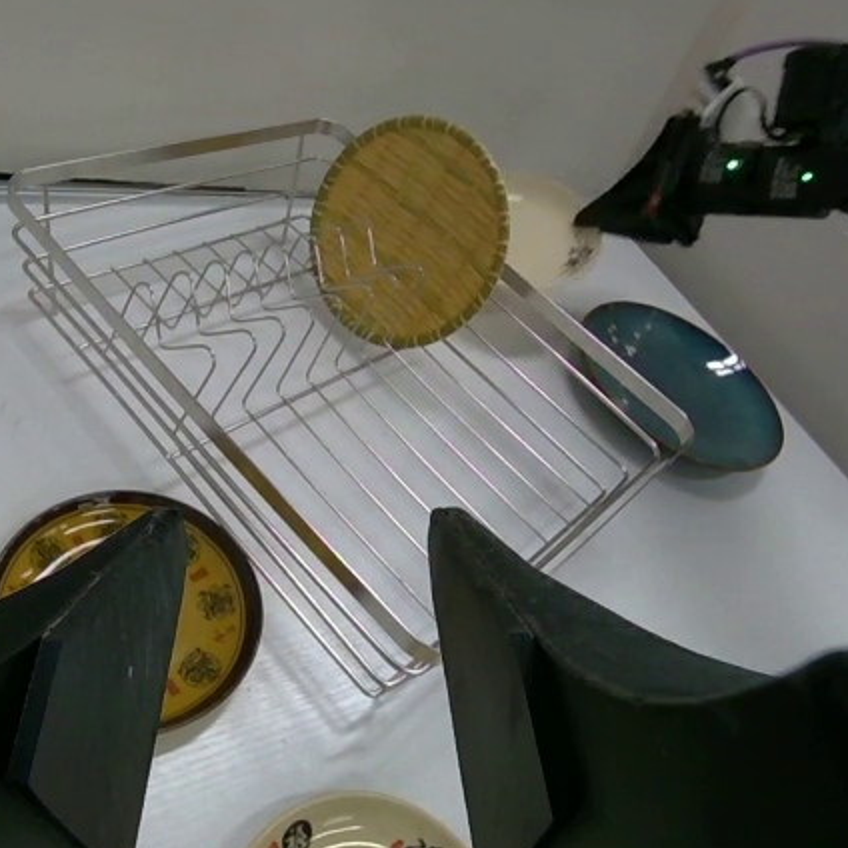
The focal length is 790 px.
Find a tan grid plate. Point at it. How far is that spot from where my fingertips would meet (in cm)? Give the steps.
Where the fingertips would meet: pixel (302, 521), depth ≈ 14.9 cm
Tan grid plate: pixel (415, 183), depth ≈ 60.5 cm
Forward = object depth - fingertip depth = 60.5 - 14.9 = 45.6 cm
Right of the fingertips ≈ 6.9 cm
Down from the fingertips ≈ -21.2 cm
Straight-line distance = √(forward² + right² + down²) = √(45.6² + 6.9² + (-21.2)²) = 50.8 cm
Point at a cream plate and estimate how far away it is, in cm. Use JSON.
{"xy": [549, 253], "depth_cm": 72.0}
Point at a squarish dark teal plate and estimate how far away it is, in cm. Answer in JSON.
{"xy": [695, 369], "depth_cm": 78.0}
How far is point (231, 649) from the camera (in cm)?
44.4
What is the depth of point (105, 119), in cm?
66.2
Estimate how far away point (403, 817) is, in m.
0.409
